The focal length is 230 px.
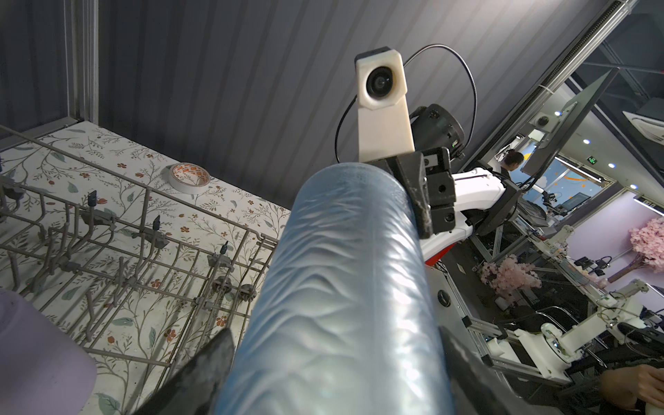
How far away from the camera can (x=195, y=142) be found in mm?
658

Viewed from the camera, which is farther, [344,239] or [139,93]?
[139,93]

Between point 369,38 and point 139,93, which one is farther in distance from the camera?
point 139,93

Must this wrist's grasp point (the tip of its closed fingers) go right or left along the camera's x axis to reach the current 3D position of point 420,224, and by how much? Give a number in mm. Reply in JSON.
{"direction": "right", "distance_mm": 53}

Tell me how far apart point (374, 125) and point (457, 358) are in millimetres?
154

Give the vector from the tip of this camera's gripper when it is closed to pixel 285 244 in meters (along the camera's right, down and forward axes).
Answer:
(-0.019, -0.037, 0.004)

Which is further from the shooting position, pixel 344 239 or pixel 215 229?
pixel 215 229

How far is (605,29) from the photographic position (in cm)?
54.0

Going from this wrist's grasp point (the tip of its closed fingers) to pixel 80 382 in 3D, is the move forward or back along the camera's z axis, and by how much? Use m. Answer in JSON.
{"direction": "forward", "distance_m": 0.136}

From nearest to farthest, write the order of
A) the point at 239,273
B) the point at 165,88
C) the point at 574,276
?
the point at 239,273
the point at 165,88
the point at 574,276

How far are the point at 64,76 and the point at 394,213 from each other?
80.9cm

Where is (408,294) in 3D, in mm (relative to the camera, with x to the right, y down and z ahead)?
(25, 27, 77)

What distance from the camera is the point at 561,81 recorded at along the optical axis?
596mm

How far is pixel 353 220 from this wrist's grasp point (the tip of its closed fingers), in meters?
0.05

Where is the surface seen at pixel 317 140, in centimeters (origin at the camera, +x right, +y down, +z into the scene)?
(-4.2, -18.0, 67.3)

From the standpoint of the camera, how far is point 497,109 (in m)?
0.65

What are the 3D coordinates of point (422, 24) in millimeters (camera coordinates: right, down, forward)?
(208, -394, 534)

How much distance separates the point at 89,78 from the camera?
1.813 feet

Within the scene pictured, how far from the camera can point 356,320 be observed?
67mm

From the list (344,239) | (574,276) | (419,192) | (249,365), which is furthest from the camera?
(574,276)

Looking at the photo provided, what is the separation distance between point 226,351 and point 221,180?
719 millimetres

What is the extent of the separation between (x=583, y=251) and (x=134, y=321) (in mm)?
3988

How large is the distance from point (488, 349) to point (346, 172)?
0.93 meters

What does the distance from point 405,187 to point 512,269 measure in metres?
3.23

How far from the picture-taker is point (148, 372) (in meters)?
0.32

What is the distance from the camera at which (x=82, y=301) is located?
1.100 ft

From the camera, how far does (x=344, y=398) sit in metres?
0.06
